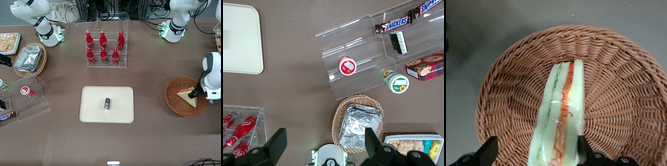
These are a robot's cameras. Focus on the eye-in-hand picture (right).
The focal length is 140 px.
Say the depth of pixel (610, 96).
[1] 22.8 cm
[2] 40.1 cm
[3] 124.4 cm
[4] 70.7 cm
[1] 22.8 cm
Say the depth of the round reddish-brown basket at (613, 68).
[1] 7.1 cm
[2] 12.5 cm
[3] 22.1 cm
[3] 22.1 cm
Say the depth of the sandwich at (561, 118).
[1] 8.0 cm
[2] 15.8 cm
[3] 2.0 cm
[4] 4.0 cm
[2] 15.8 cm
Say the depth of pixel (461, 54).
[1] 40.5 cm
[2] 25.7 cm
[2] 25.7 cm
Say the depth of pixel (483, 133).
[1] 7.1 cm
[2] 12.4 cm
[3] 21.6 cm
[3] 21.6 cm
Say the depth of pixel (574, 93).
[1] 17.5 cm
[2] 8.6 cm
[1] 17.5 cm
